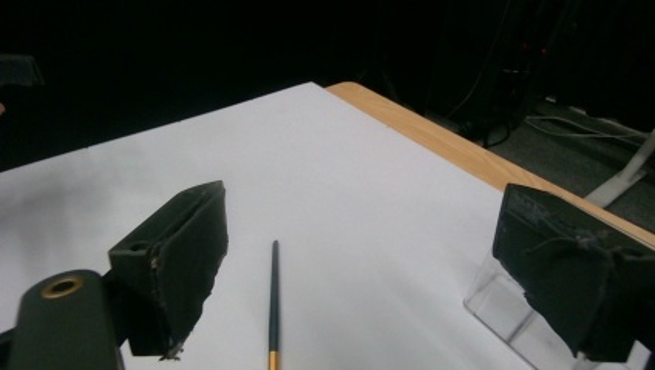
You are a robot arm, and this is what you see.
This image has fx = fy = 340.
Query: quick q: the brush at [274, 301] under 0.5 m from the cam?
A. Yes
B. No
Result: A.
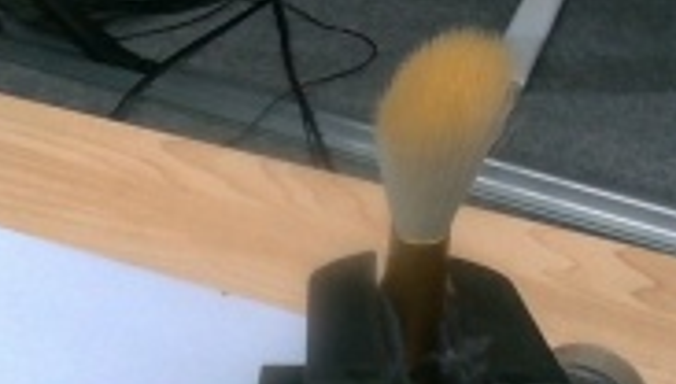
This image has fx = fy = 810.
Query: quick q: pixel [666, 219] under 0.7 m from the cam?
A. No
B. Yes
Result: A.
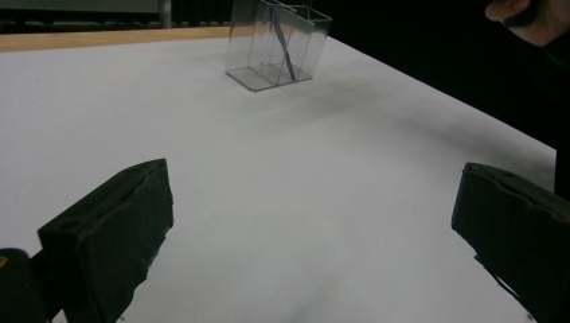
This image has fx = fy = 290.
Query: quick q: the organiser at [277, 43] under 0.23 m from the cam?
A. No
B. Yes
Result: A.
